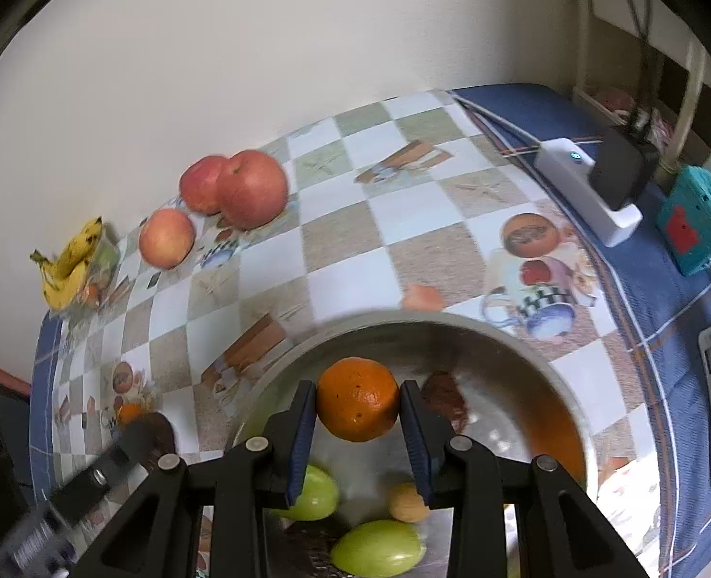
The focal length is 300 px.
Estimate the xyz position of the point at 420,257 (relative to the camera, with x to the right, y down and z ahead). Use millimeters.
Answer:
(48, -24, 213)

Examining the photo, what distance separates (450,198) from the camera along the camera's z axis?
0.231 metres

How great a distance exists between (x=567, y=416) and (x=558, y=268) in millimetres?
110

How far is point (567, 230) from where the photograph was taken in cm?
18.7

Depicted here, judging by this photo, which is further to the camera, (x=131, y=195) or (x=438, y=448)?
(x=131, y=195)

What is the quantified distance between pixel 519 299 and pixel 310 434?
0.164 m

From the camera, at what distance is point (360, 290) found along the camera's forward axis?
21.5cm

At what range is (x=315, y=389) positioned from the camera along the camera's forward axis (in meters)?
0.115

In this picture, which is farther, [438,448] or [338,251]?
[338,251]

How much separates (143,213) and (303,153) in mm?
301

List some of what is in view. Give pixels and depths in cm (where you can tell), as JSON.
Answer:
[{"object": "orange", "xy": [357, 399], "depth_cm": 10.4}, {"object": "teal box", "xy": [699, 222]}, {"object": "metal bowl", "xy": [523, 399], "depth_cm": 14.6}]

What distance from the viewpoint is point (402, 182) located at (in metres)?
0.263

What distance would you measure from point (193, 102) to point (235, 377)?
0.345 meters

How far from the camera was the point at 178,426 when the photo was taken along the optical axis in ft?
0.693

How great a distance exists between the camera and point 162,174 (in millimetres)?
352

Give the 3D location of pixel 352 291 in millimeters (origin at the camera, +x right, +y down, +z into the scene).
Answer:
(-2, 2, 216)

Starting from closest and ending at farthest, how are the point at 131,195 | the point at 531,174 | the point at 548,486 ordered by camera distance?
1. the point at 548,486
2. the point at 531,174
3. the point at 131,195

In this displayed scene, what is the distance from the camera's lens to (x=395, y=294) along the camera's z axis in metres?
0.208
